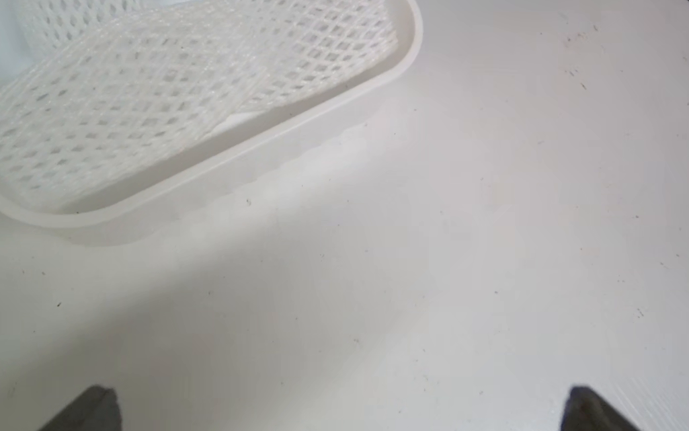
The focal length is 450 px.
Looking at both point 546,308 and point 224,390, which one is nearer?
point 224,390

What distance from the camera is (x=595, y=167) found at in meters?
0.321

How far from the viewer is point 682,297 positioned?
0.298 meters

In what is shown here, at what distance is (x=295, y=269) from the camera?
26.4 cm

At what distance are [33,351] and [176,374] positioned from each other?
0.070 meters

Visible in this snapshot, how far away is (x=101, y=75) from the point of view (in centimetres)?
21.0

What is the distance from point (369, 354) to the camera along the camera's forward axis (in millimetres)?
256

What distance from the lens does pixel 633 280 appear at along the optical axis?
0.971ft

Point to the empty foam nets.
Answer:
(179,67)

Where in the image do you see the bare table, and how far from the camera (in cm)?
(465,275), 27.9 cm

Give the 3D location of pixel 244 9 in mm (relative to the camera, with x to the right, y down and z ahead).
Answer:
(-55, -107, 236)

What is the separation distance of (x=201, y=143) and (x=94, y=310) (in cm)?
10.0

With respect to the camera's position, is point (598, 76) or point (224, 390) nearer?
point (224, 390)

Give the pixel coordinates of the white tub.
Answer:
(185, 186)

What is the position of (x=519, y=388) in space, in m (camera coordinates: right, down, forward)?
(0.096, 0.087, 0.263)

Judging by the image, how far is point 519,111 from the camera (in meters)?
0.328

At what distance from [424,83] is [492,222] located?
0.106 m

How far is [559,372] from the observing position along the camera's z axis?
269 millimetres

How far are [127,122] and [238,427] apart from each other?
15.0 cm

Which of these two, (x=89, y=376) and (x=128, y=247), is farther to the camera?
(x=128, y=247)
